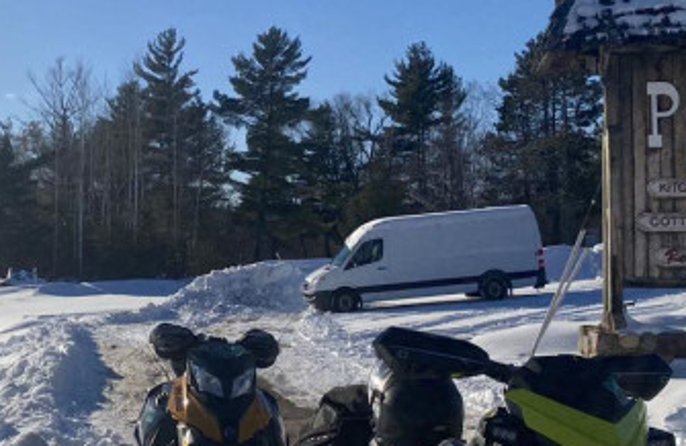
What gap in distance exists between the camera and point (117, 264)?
52453 millimetres

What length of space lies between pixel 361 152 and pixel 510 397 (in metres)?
55.1

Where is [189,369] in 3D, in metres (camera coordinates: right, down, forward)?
(-1.04, 1.00, 7.16)

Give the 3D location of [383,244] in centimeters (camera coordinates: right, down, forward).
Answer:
(107, 60, 2982)

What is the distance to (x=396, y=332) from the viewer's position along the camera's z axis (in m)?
3.81

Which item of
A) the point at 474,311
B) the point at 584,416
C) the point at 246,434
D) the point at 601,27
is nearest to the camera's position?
the point at 584,416

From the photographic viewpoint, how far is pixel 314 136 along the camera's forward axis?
54.4 m

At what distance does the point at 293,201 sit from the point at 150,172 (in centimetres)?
1318

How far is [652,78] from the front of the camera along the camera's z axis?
13656mm

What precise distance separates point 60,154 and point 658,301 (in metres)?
40.6

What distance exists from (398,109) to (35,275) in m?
19.8

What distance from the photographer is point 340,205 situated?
51703mm

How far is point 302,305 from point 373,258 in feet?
13.8

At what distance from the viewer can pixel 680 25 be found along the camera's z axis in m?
13.3

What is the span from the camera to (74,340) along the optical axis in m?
20.0

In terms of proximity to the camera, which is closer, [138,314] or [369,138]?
[138,314]

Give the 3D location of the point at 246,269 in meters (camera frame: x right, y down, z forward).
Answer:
(-3.30, 1.57, 36.18)

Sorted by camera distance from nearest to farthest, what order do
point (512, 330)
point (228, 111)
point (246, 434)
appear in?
1. point (246, 434)
2. point (512, 330)
3. point (228, 111)

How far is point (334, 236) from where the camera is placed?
53.5m

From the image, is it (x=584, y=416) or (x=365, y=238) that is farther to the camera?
(x=365, y=238)

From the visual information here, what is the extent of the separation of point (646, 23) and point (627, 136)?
136cm

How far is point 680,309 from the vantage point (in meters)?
22.2
